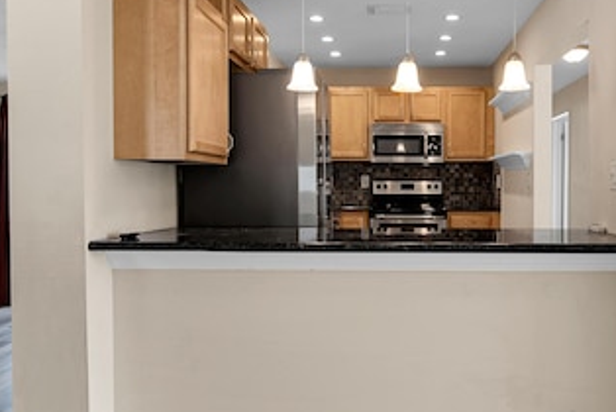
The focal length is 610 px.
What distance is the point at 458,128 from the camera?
5997 mm

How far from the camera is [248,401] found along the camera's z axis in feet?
8.64

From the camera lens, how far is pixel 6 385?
3897 mm

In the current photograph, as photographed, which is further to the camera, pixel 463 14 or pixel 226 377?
pixel 463 14

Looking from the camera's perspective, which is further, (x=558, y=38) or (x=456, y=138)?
(x=456, y=138)

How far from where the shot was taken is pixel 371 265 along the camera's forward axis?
249cm

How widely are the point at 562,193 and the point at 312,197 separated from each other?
3.64 metres

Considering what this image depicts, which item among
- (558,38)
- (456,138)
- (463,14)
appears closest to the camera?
(558,38)

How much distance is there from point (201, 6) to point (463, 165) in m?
4.16

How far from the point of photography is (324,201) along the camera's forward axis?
12.7 feet

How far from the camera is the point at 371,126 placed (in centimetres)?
611

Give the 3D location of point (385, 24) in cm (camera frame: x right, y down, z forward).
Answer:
(61, -139, 466)

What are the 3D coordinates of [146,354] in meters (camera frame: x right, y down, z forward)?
(-0.66, 0.62, 2.70)

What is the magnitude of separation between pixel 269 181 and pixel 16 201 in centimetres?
126

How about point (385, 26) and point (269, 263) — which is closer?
point (269, 263)

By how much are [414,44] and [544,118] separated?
1545 mm

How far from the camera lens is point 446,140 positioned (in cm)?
603

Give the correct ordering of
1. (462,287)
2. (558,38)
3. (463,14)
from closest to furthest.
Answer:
(462,287) < (558,38) < (463,14)

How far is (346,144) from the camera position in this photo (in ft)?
20.4

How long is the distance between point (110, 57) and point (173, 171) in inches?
33.6

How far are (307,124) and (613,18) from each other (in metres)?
1.64

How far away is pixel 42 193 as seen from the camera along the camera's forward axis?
249 cm

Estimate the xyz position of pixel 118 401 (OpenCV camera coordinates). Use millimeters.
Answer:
(-777, 819, 2716)
